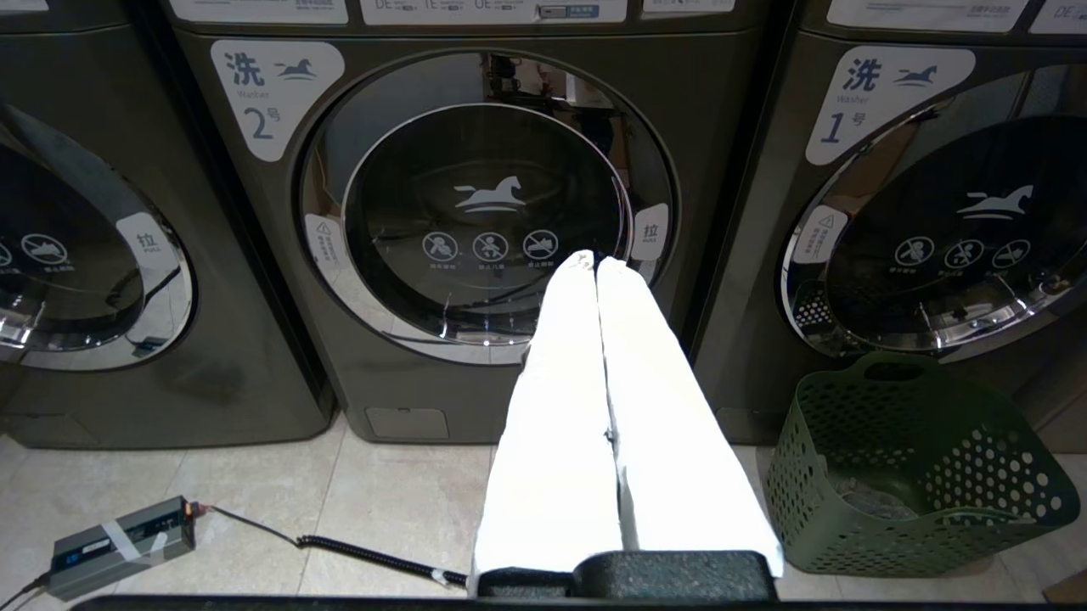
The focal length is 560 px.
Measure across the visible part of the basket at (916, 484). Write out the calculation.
Physical size ≈ 40.6 cm
Edge pixels: (872, 353), (946, 573)
Size in pixels = √((946 − 872)² + (573 − 353)²) = 232 px
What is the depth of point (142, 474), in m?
1.157
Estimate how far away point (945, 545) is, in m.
0.873
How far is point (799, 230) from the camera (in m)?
0.791
